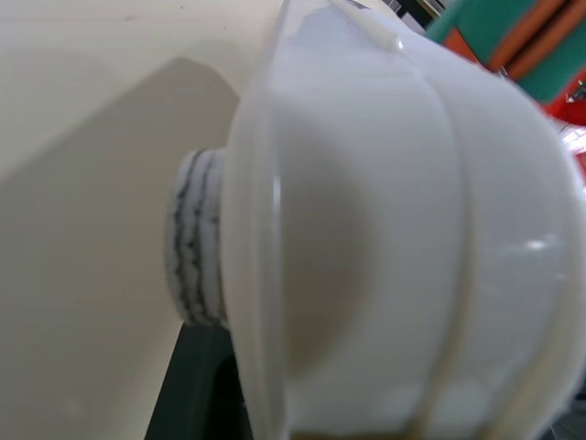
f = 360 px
The camera sees the white shell near column 394, row 229 at a depth of 2.6 inches.
The image puts the surface at column 498, row 225 at a depth of 2.7 inches.
The range from the camera to the surface at column 543, row 159 is 2.9 inches.
Of the surface at column 206, row 78 and the surface at column 258, row 298, the more remote from the camera is the surface at column 206, row 78.
The depth of the surface at column 394, row 93 is 3.0 inches.
